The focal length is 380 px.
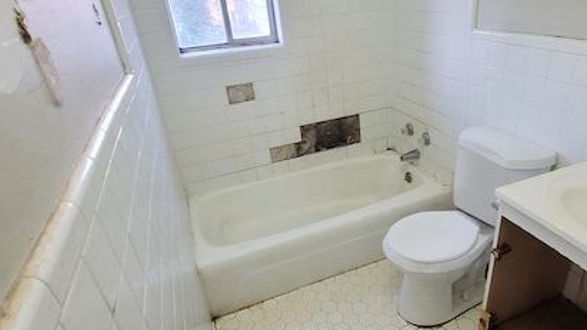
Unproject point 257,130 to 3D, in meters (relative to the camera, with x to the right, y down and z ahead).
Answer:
(-0.20, -0.21, 2.41)

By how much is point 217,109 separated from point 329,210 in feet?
3.26

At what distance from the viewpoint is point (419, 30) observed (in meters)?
2.10

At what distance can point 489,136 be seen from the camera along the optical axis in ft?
5.24

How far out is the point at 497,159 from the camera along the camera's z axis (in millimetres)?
1466

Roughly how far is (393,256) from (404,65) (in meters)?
1.29

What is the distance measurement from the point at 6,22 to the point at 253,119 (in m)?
1.91

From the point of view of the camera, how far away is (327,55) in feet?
7.72

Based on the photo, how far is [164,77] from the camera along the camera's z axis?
216cm

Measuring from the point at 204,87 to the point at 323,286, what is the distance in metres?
1.29

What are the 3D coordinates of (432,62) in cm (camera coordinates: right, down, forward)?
(79, -59, 205)

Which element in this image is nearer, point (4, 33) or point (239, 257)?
point (4, 33)

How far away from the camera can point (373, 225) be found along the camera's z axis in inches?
80.0

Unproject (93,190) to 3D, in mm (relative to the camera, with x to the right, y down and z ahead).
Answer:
(-283, 37, 593)

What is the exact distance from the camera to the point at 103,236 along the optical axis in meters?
0.59

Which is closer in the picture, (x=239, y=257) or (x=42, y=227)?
(x=42, y=227)

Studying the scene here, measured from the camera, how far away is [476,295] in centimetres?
175

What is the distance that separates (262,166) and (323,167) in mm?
419

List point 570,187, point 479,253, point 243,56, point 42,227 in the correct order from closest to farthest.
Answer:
point 42,227
point 570,187
point 479,253
point 243,56

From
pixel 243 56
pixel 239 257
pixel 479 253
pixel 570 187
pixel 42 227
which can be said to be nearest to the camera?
pixel 42 227

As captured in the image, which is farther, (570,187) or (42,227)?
(570,187)

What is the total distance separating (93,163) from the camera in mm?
628

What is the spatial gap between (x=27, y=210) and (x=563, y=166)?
1676 mm
